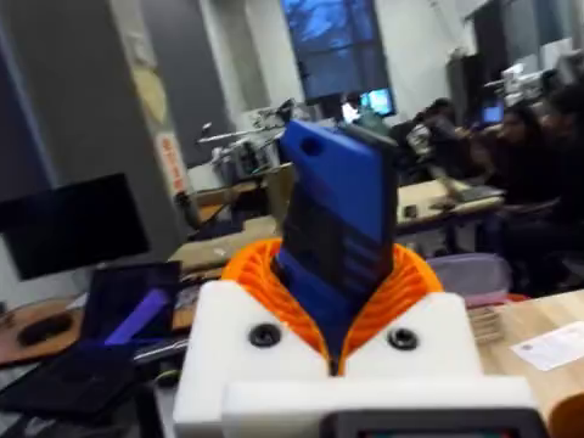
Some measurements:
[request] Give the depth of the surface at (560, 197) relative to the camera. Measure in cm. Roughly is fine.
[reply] 191 cm.
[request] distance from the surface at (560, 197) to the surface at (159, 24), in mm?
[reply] 3786 mm.
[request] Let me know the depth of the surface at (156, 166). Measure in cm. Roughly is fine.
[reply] 295 cm.
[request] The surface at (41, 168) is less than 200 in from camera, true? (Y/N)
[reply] Y.
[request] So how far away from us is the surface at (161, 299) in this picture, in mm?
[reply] 1095 mm.
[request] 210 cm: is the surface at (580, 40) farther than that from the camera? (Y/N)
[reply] Y.
